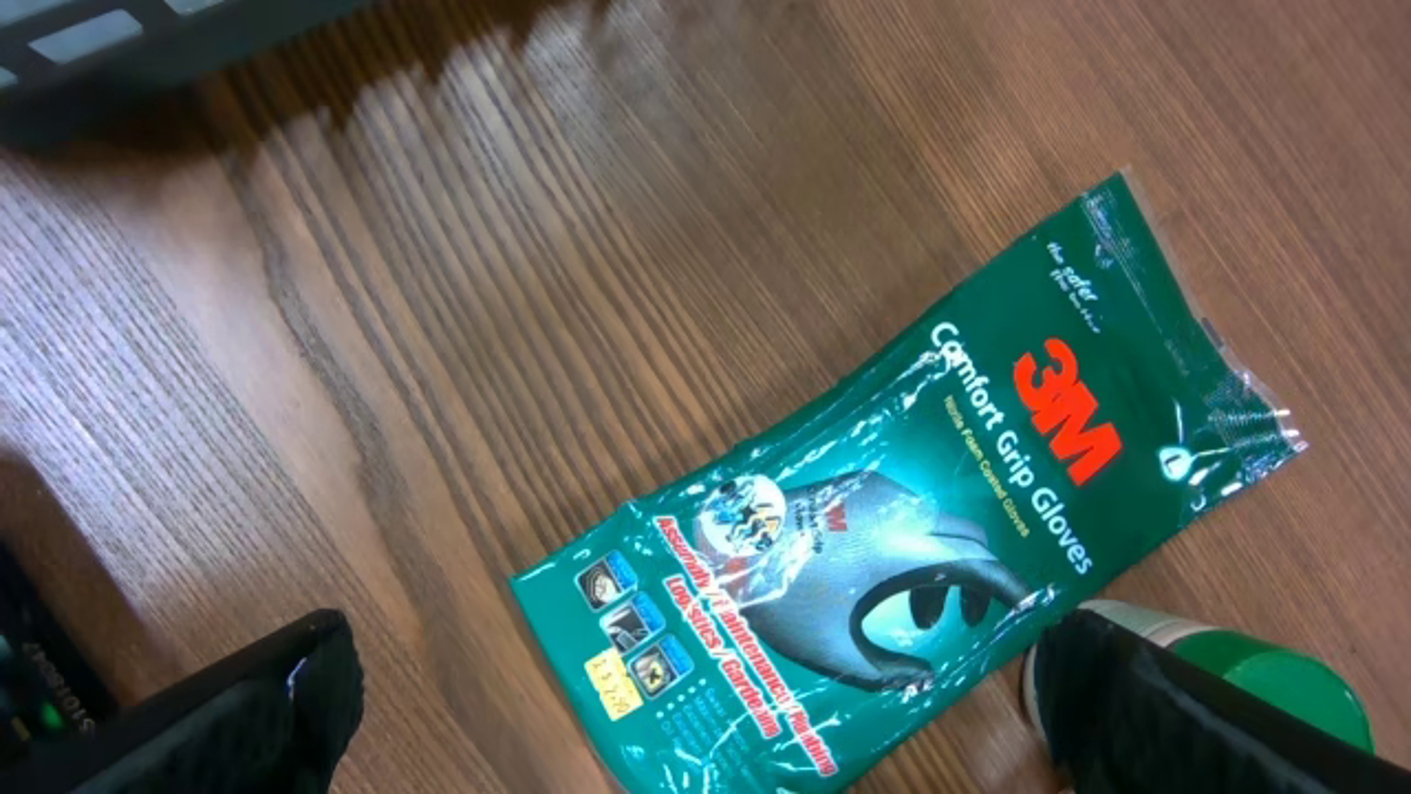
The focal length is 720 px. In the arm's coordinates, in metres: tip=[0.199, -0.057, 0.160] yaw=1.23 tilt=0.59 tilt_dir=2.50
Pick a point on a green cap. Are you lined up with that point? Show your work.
Green cap: at (1271, 671)
Spot straight below the gripper: (614, 538)
Gap right in the image ≈ 0.193 m
Gap up in the image ≈ -0.033 m
Image right, in the arm's axes = (cos(yaw), sin(yaw)) = (cos(1.23), sin(1.23)) = (0.334, 0.942)
Image up, in the arm's axes = (-sin(yaw), cos(yaw)) = (-0.942, 0.334)
Move = gap right · image right + gap up · image up = 0.193 · (0.334, 0.942) + (-0.033) · (-0.942, 0.334) = (0.096, 0.171) m
New position = tip + move = (0.199, -0.057) + (0.096, 0.171) = (0.295, 0.114) m
Length of the move = √(0.096² + 0.171²) = 0.196 m
Lined up (within 0.02 m)? 0.196 ≥ 0.02, so no
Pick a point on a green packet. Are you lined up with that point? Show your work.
Green packet: at (790, 603)
Spot straight below the gripper: (614, 538)
Gap right in the image ≈ 0.063 m
Gap up in the image ≈ -0.022 m
Image right, in the arm's axes = (cos(yaw), sin(yaw)) = (cos(1.23), sin(1.23)) = (0.334, 0.942)
Image up, in the arm's axes = (-sin(yaw), cos(yaw)) = (-0.942, 0.334)
Move = gap right · image right + gap up · image up = 0.063 · (0.334, 0.942) + (-0.022) · (-0.942, 0.334) = (0.042, 0.052) m
New position = tip + move = (0.199, -0.057) + (0.042, 0.052) = (0.241, -0.005) m
Length of the move = √(0.042² + 0.052²) = 0.067 m
Lined up (within 0.02 m)? 0.067 ≥ 0.02, so no
